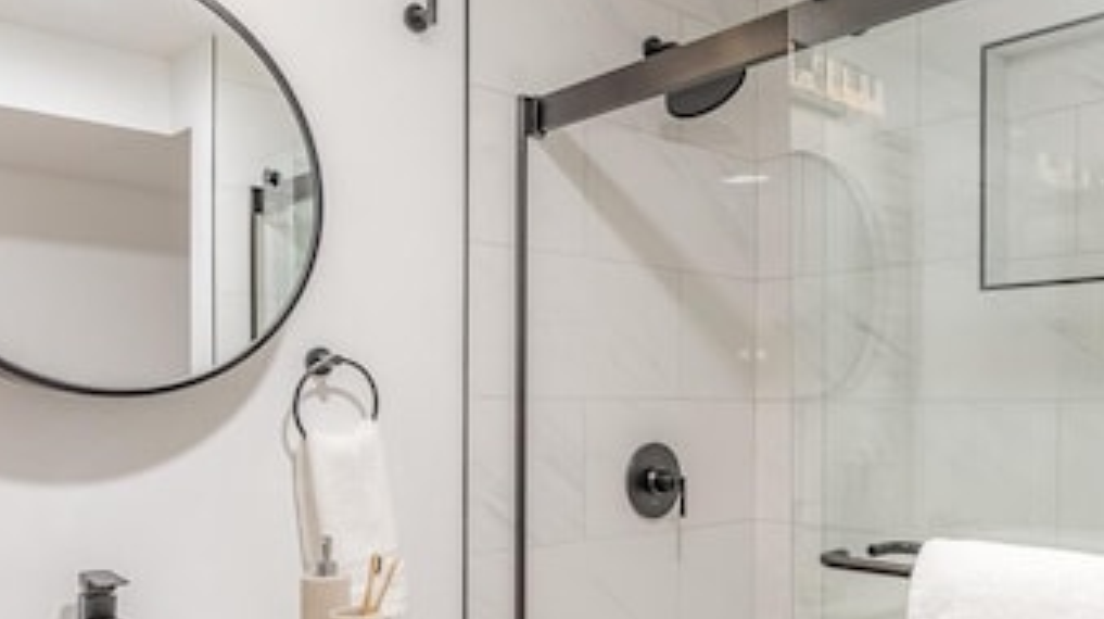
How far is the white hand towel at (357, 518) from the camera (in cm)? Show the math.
Edges: (357, 419), (388, 616)
Real span ≈ 31.8 cm
Span in pixels = √((388 - 357)² + (616 - 419)²) = 199 px
Focal length ≈ 990 px
Distance = focal length × real span / span in pixels = 990 × 31.8 / 199 = 158.2 cm
